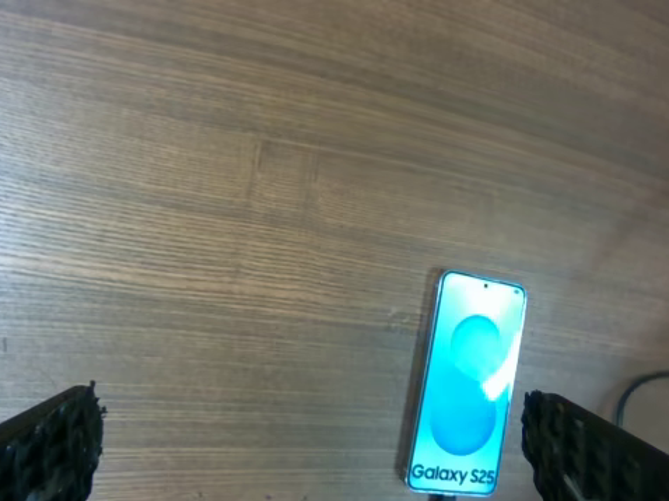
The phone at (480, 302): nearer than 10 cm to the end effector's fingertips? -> no
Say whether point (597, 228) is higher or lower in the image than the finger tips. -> higher
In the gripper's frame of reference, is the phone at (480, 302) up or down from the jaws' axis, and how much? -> 9.5 cm down
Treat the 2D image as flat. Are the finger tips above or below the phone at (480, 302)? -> below
